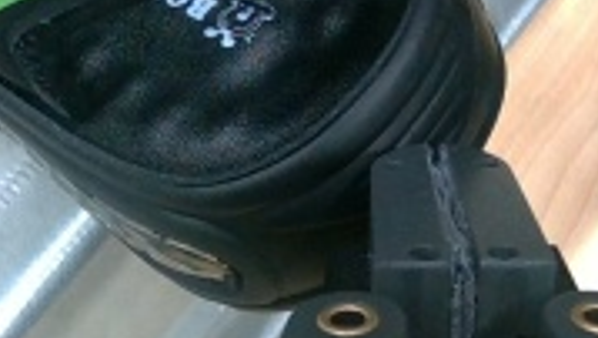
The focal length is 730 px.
the spot at (111, 132)/the spot at (522, 55) farther from lens = spot at (522, 55)
distant one of the spot at (442, 332), the spot at (55, 145) = spot at (55, 145)
depth at the spot at (148, 299) (mm) = 339
the spot at (55, 145)–the spot at (442, 332) distance (mm) = 82
estimated depth of the spot at (121, 192) (mm) = 131
straight-line distance the spot at (288, 132) to the spot at (121, 192) (mm) = 32
